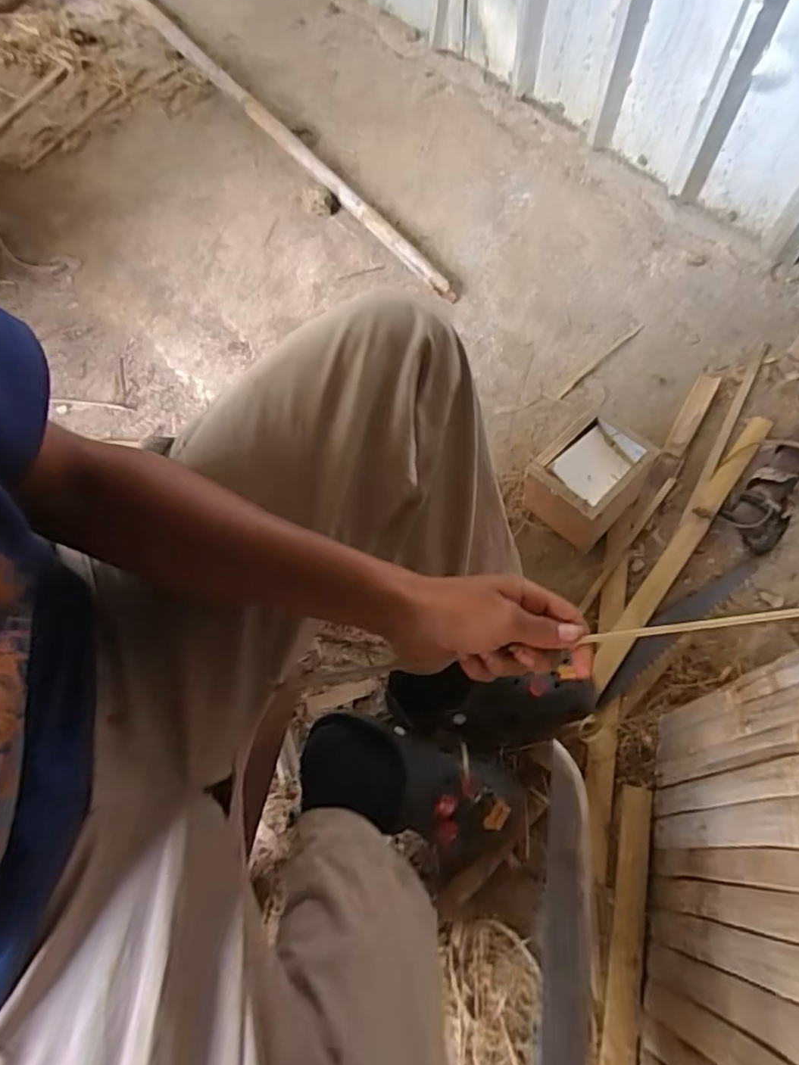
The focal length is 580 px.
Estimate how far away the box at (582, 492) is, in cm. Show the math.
Endpoints: (629, 433), (551, 530)
Real size ≈ 18.5 cm
Size in the image = sqrt((629 - 551)^2 + (530 - 433)^2) = 124 px
Depth = focal length * real size / size in the image = 580 * 18.5 / 124 = 86.5 cm
